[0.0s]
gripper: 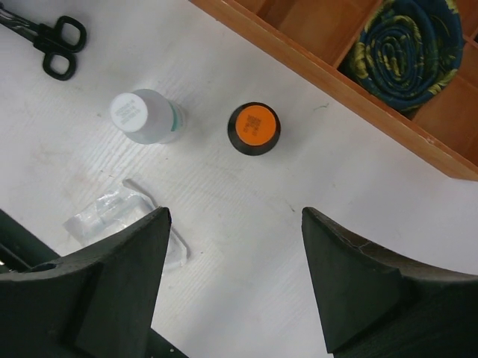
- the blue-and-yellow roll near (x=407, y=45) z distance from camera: 25.3 centimeters
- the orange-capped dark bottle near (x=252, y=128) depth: 20.9 centimeters
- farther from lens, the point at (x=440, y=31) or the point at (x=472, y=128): the point at (x=472, y=128)
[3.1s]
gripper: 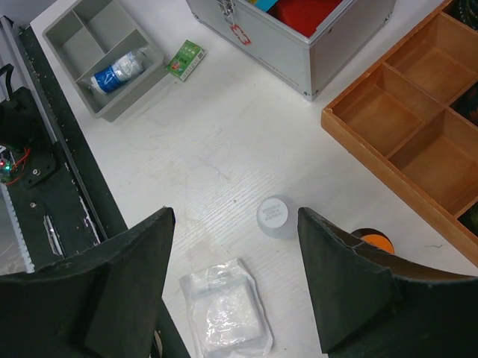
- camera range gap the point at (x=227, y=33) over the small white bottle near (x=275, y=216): 15.4 centimeters
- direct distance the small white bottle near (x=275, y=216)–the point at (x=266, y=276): 11.8 centimeters
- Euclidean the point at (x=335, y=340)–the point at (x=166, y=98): 42.7 centimeters
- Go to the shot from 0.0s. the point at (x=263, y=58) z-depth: 29.7 centimeters
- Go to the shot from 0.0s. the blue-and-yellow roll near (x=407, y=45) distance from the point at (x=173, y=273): 32.0 centimeters
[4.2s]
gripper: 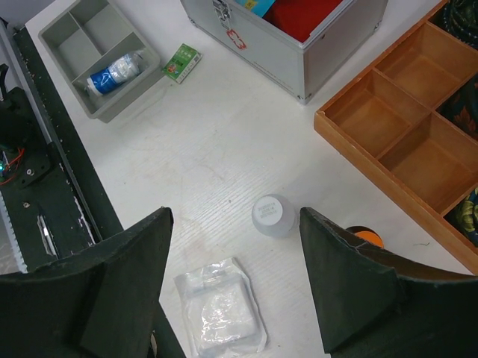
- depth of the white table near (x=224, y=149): 41.3 centimeters
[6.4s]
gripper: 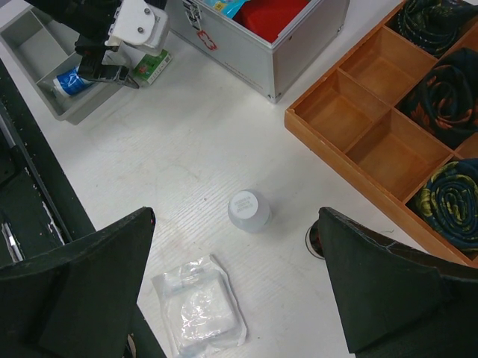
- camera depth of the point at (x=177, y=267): 37.7 centimeters
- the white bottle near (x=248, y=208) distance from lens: 28.5 centimeters
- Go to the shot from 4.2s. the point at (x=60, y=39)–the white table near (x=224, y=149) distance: 39.7 centimeters
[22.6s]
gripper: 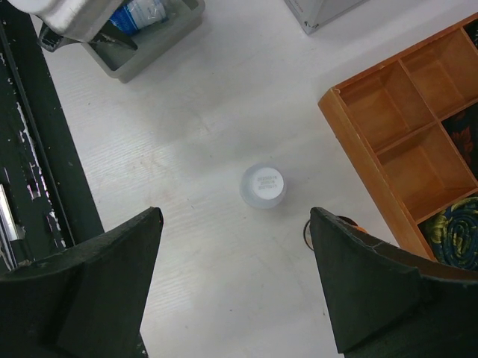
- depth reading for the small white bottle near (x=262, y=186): 25.4 centimeters
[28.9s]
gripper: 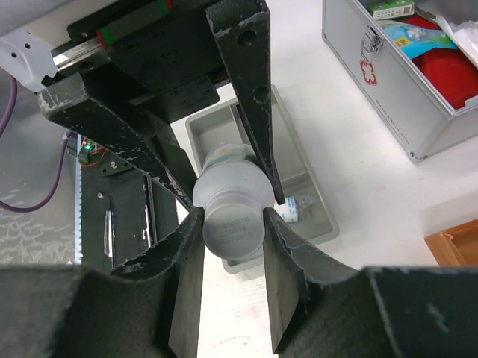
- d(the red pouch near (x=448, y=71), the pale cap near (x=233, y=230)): 33.7 centimeters
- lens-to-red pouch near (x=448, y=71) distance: 32.0 centimeters
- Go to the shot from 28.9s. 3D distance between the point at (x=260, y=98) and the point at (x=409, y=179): 30.6 centimeters
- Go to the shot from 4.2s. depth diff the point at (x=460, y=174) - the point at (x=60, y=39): -19.9 centimeters
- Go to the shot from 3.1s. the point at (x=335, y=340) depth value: 9.3 centimeters
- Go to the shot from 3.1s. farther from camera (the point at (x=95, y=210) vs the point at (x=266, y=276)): the point at (x=95, y=210)
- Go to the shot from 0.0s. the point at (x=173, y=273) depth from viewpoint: 32.1 centimeters
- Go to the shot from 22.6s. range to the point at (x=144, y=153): 35.4 centimeters
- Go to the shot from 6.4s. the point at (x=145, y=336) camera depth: 36.7 centimeters
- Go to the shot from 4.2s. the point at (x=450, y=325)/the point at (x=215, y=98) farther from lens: the point at (x=215, y=98)
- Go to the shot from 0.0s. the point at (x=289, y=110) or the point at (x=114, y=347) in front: the point at (x=114, y=347)
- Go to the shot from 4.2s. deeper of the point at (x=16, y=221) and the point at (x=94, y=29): the point at (x=94, y=29)
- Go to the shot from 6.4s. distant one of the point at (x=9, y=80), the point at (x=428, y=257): the point at (x=9, y=80)
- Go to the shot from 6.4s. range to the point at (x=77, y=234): 41.8 centimeters
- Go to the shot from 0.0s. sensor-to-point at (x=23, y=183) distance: 31.4 centimeters
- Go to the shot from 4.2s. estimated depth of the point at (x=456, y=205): 28.9 centimeters
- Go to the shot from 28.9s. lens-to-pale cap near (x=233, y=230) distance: 12.7 centimeters
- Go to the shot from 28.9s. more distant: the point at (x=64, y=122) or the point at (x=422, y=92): the point at (x=422, y=92)
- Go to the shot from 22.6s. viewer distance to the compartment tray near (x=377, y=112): 36.3 centimeters
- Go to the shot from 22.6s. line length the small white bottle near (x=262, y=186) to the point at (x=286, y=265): 13.5 centimeters
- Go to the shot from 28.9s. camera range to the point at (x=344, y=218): 36.5 centimeters
